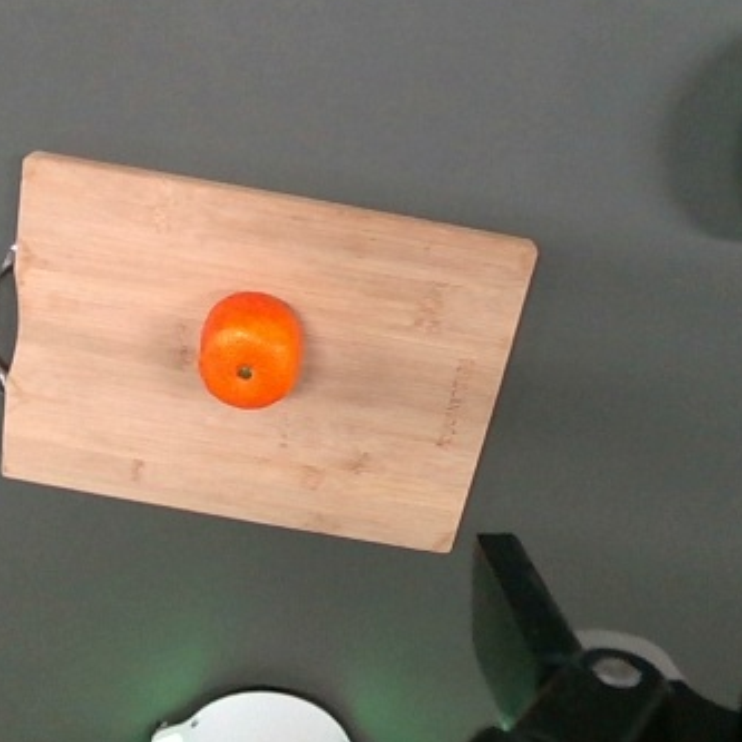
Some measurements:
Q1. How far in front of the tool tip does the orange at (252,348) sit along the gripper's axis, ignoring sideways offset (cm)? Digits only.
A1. 34.6

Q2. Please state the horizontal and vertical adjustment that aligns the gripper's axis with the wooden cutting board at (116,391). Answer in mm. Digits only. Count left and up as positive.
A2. (+101, -61)

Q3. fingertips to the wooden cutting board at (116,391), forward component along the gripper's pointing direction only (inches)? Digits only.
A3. 16.7

